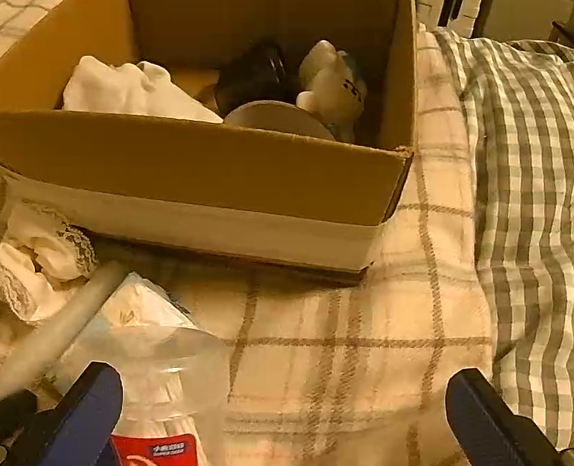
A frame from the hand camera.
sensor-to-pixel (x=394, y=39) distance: 27 centimeters
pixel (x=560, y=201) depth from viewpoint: 25 centimeters
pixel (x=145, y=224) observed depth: 20 centimeters
